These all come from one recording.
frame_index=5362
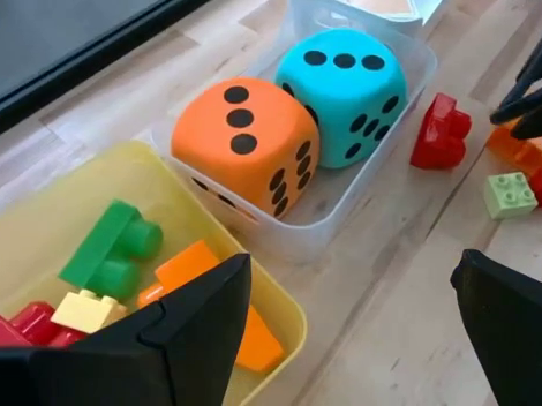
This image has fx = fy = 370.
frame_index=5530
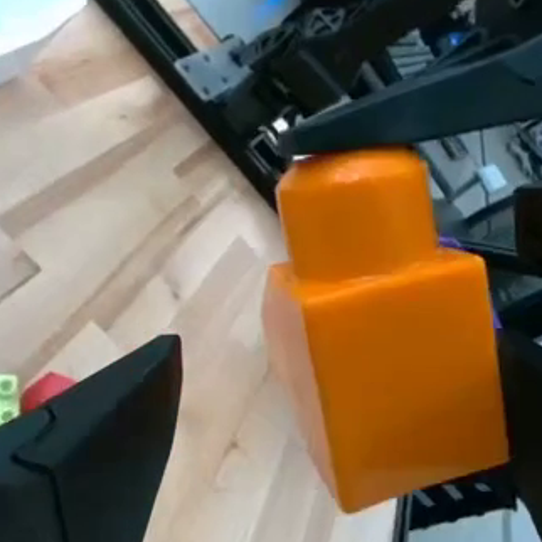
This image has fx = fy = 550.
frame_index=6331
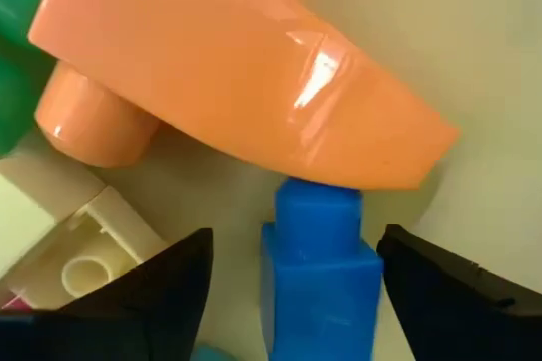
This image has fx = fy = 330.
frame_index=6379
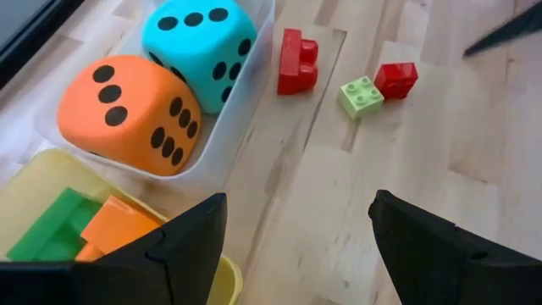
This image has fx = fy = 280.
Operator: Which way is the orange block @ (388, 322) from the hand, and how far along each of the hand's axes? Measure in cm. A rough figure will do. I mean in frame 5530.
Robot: 1 cm to the right / 2 cm up / 2 cm back
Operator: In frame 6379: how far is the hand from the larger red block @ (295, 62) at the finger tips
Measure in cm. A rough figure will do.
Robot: about 20 cm
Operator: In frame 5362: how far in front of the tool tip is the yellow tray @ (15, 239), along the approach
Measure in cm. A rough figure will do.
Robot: about 13 cm
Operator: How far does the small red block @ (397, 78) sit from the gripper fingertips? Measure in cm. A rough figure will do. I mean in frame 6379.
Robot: about 21 cm
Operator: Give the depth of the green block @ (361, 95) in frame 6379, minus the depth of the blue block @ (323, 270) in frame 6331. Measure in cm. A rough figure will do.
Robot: 18 cm
